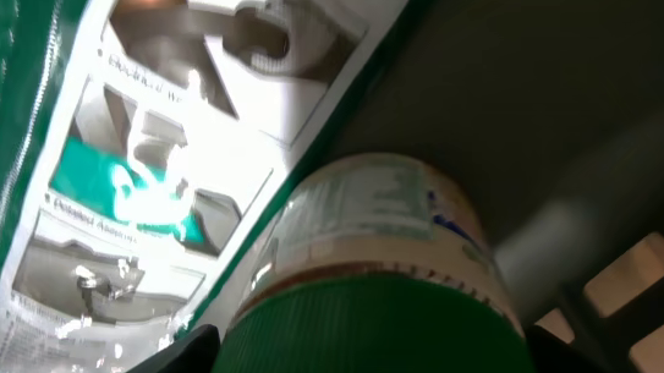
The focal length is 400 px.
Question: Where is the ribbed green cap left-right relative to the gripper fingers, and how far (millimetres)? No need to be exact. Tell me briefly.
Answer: About 3 mm right, I think.

